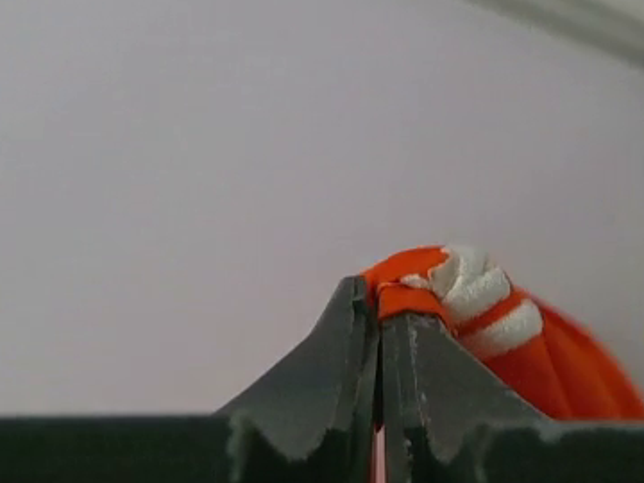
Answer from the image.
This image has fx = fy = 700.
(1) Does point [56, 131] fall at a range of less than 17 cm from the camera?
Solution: no
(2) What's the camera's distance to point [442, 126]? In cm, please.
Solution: Somewhere near 44 cm.
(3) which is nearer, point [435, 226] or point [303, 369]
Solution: Point [303, 369] is in front.
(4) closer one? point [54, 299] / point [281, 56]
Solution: Point [54, 299] is in front.
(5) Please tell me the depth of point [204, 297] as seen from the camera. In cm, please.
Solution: It's about 36 cm away.
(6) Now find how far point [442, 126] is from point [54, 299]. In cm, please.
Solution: Around 24 cm.
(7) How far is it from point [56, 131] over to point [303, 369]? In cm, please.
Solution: My estimate is 30 cm.
